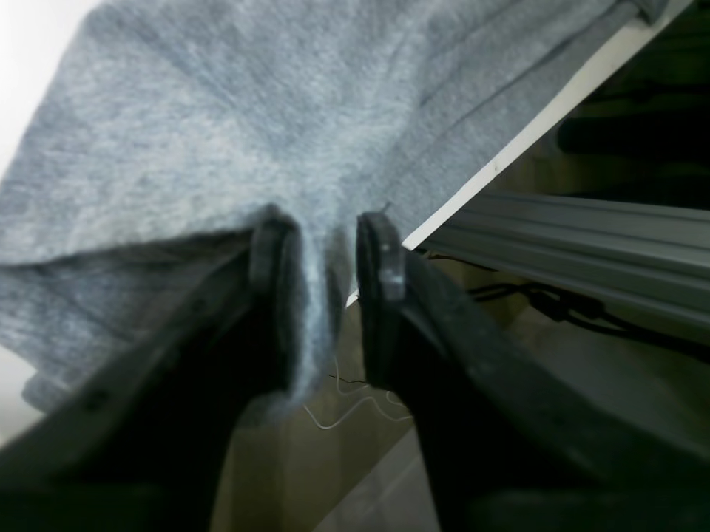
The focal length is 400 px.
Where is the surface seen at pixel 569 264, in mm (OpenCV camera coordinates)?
(192, -2, 374)

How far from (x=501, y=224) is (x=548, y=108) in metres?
0.135

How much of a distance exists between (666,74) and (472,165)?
990 mm

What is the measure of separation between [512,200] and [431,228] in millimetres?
211

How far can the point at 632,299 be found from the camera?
0.346m

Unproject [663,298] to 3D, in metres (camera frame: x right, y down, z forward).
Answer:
(0.239, 0.025, 0.325)

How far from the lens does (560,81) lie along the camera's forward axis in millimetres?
302

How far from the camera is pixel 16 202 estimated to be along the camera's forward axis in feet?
0.435

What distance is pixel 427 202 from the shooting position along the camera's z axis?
254mm

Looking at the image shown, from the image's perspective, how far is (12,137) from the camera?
0.442 feet

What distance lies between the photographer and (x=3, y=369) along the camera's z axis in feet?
0.496

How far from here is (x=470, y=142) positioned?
0.866 ft

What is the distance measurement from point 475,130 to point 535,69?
0.068 meters

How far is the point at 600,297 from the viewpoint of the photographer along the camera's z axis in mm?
368

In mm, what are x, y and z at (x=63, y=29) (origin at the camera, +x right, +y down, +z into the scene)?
(-107, -87, 140)

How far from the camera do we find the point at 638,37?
357mm

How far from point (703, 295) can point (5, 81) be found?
420 mm

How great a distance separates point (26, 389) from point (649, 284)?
1.332 ft
